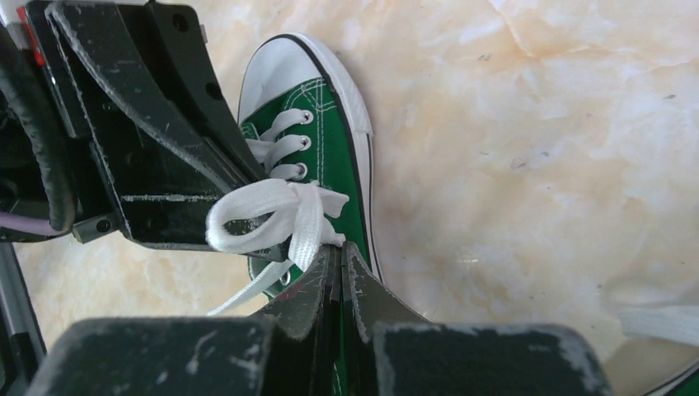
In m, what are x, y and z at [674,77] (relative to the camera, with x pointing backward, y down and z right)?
(-0.159, -0.056, 0.147)

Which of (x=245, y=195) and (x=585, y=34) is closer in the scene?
(x=245, y=195)

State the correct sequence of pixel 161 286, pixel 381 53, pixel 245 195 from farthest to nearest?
pixel 161 286, pixel 381 53, pixel 245 195

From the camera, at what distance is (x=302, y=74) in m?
0.209

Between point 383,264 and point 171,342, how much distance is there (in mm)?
182

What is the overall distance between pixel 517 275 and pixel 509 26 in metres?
0.136

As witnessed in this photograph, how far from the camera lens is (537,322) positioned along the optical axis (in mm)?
167

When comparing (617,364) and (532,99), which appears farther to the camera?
(532,99)

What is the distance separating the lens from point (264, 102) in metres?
0.215

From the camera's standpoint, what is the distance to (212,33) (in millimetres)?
324

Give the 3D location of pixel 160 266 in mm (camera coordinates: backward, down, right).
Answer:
(-301, 56, -161)

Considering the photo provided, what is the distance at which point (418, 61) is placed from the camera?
221 mm

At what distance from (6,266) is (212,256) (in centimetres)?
36.2

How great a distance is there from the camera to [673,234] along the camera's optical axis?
15.0cm

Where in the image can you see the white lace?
[307,216]

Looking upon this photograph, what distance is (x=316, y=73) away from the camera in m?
0.209

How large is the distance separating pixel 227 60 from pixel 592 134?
277mm

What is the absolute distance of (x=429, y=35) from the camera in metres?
0.221
